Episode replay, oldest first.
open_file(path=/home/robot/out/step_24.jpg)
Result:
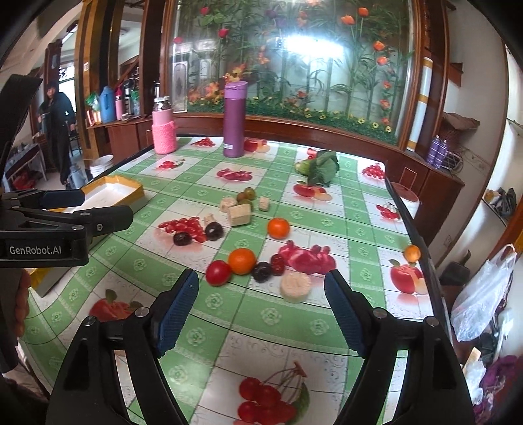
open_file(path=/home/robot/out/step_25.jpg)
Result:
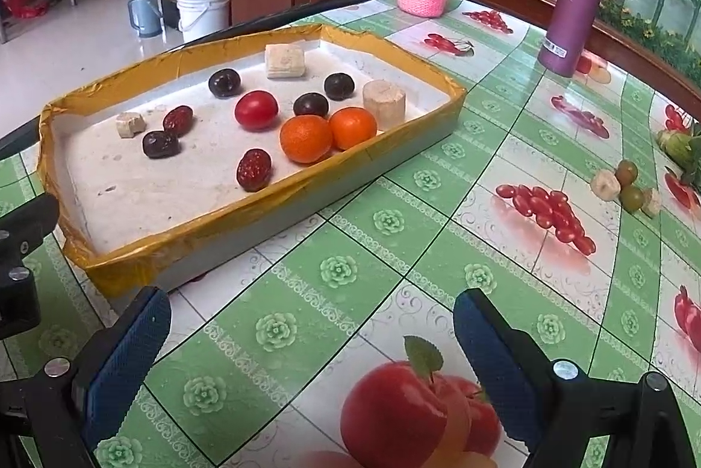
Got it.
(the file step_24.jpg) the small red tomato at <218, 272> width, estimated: 3.4cm
